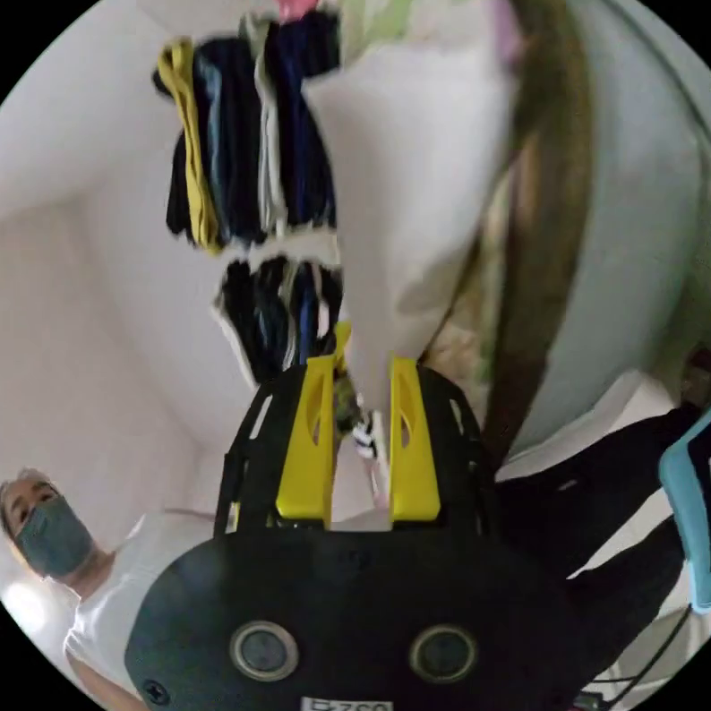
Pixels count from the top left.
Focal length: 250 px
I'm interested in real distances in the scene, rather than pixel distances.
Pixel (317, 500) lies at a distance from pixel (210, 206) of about 391 mm.
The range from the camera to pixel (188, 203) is 283 mm.
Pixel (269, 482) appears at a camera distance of 63 mm.
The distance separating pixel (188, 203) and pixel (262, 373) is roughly 434 mm.
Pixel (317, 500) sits 59 mm from the camera.
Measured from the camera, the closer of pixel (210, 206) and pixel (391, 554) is pixel (391, 554).
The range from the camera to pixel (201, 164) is 231 mm.
